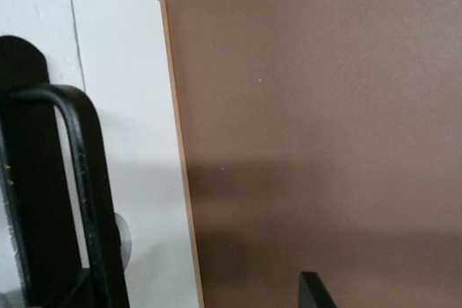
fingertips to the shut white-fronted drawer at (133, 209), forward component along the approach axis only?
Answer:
about 2.3 in
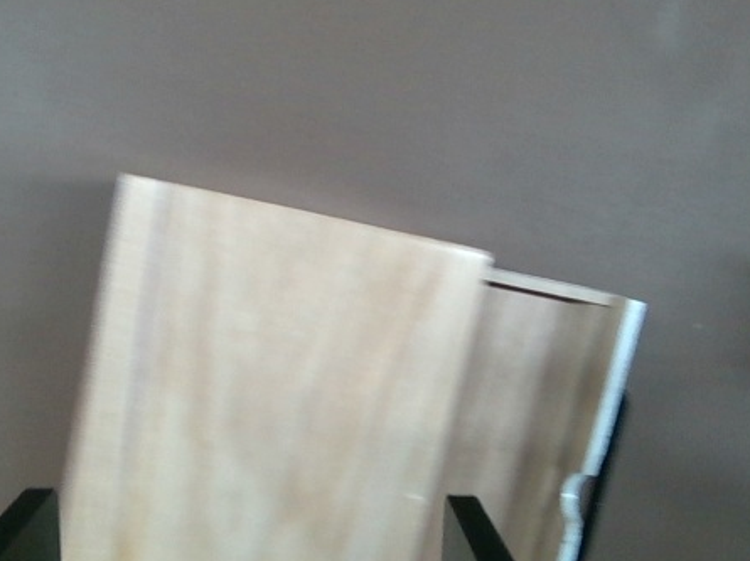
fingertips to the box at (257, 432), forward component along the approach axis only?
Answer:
about 11.6 in
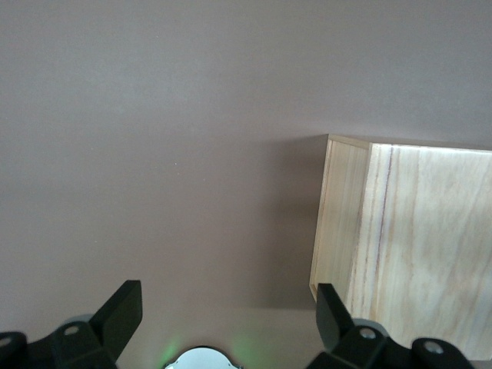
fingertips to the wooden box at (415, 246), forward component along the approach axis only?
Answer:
about 10.6 in
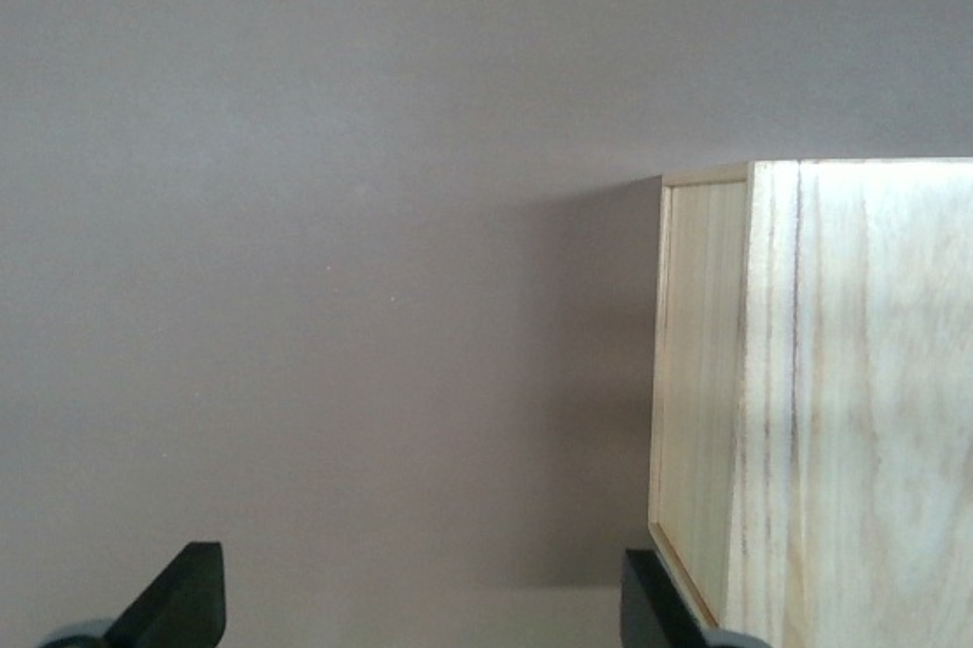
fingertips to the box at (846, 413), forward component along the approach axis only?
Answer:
about 10.7 in
